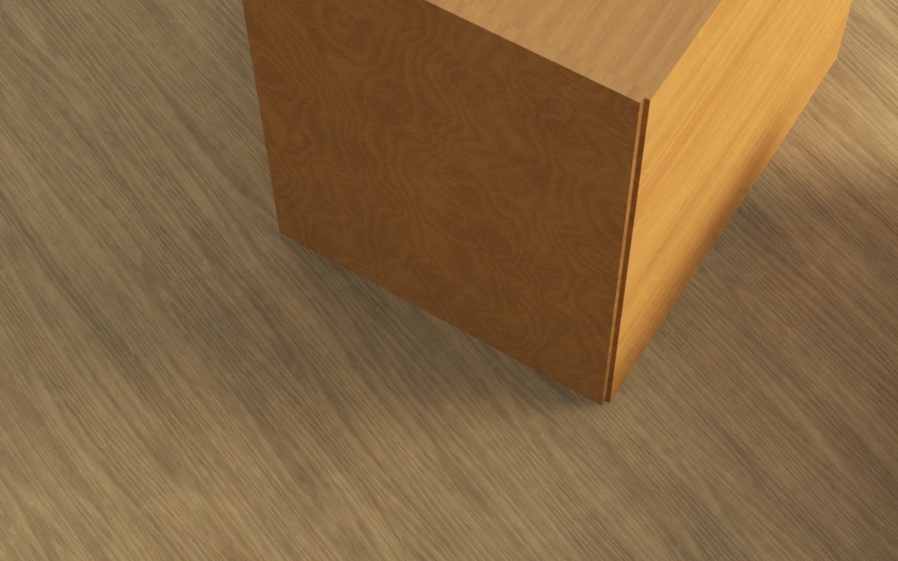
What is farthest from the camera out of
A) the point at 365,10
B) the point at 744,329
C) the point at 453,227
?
the point at 744,329

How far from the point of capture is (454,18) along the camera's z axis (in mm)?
1002

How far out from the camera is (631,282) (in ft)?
3.731

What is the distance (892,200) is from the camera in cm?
133.9

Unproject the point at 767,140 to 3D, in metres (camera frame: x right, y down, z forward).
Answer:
(0.228, -0.100, 1.317)

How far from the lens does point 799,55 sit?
127.2cm

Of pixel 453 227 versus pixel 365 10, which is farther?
pixel 453 227

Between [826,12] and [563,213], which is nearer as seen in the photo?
[563,213]

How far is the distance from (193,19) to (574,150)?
502mm

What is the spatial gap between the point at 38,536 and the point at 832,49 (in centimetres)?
67.3

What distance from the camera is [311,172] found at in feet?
4.040

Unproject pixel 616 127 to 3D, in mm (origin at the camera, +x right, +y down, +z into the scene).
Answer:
(90, -83, 995)

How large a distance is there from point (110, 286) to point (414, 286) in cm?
21.9

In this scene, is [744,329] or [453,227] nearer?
[453,227]

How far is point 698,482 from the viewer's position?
1.222 metres

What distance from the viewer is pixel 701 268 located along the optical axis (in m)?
1.311

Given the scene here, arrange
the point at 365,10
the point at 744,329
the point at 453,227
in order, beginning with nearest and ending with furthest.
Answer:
the point at 365,10
the point at 453,227
the point at 744,329

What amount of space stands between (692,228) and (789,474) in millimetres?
176

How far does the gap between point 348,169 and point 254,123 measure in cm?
20.5

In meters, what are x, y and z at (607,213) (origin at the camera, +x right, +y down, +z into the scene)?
(0.092, -0.039, 1.065)

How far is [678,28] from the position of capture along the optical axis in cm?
99.3

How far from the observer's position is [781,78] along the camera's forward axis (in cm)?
125.5

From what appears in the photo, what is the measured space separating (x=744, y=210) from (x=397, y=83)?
1.168 ft
